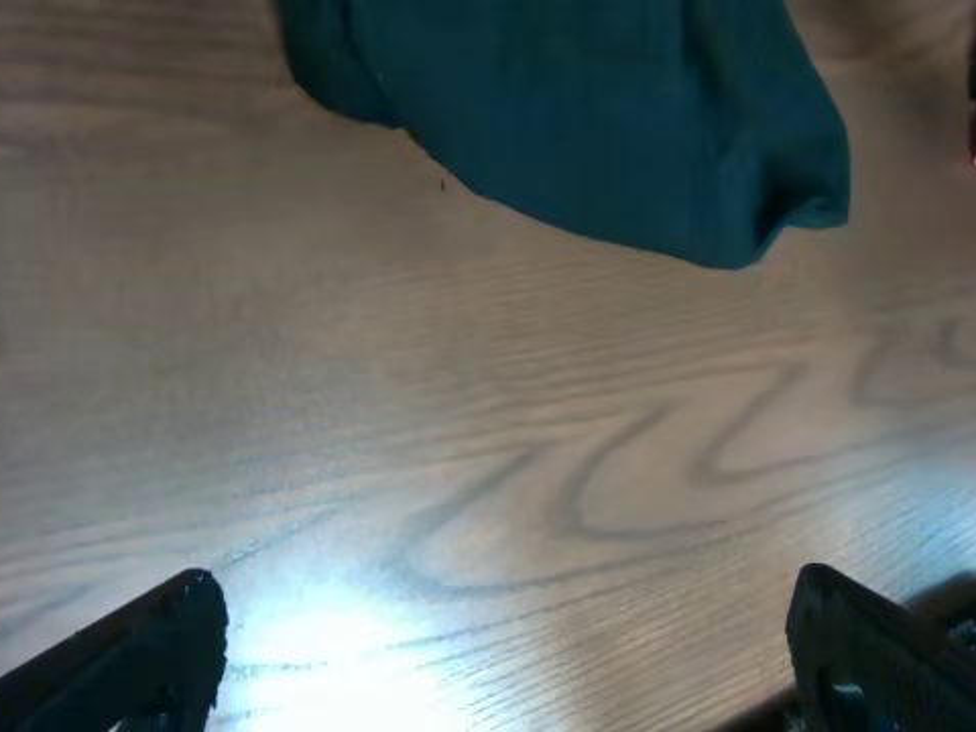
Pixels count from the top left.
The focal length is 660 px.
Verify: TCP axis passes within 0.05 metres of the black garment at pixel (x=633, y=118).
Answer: No
